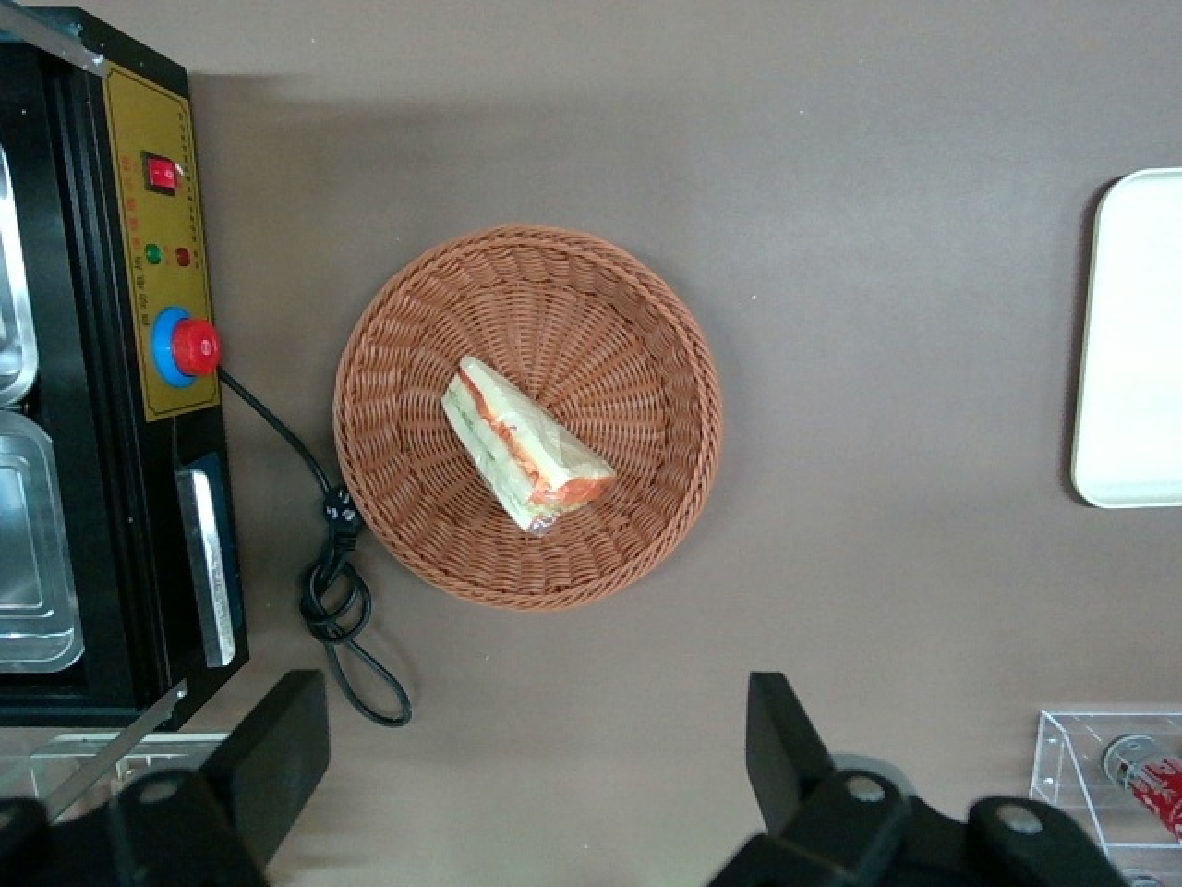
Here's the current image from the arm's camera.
To fit around the red button, the fingers should spread three centimetres.
Of the tray and the black control box, the camera is farther from the tray.
